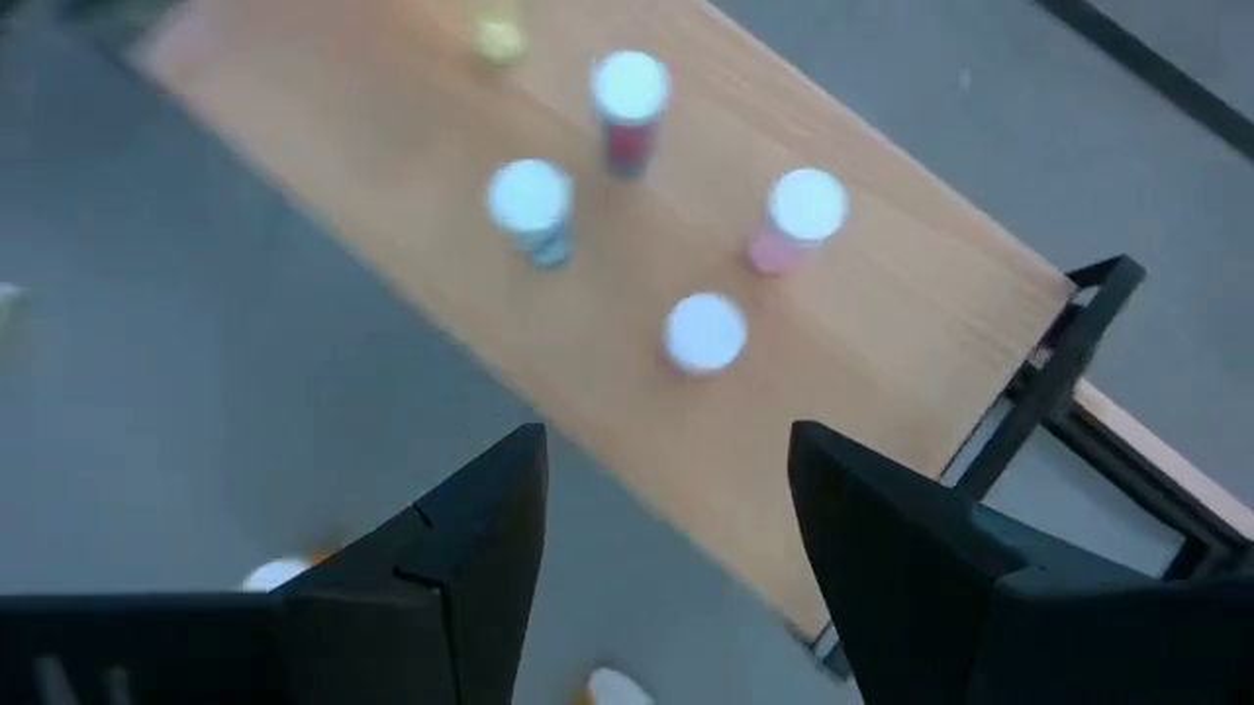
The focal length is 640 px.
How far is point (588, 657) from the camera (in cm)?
40.1
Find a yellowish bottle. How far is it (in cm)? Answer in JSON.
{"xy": [498, 36], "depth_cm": 27.8}
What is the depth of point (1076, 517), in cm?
41.0
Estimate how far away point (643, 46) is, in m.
0.29
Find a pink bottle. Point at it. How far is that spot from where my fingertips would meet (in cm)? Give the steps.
Where the fingertips would meet: at (686, 459), depth: about 10.9 cm
Pink bottle: at (808, 206), depth: about 22.1 cm
Forward = object depth - fingertip depth = 22.1 - 10.9 = 11.2 cm
Right of the fingertips: about 5.3 cm
Down from the fingertips: about -6.8 cm
Total distance = sqrt(forward^2 + right^2 + down^2) = sqrt(11.2^2 + 5.3^2 + (-6.8)^2) = 14.1 cm
